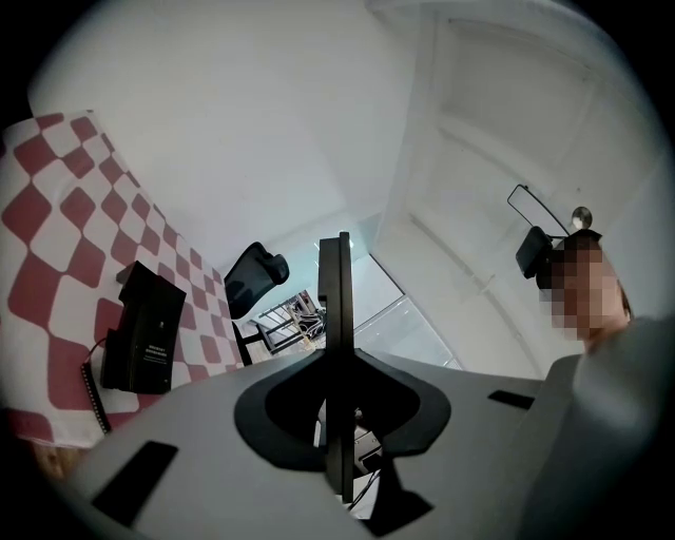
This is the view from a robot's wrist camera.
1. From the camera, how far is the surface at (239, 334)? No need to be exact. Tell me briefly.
I'd say 1.15 m.
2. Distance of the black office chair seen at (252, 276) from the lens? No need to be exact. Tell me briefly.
It's about 1.10 m away.
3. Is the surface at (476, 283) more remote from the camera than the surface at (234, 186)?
Yes.
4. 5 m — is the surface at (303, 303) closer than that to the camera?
Yes.
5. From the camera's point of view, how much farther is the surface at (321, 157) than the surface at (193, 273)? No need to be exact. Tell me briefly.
Depth difference is 0.60 m.
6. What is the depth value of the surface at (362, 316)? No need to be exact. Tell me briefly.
About 2.35 m.
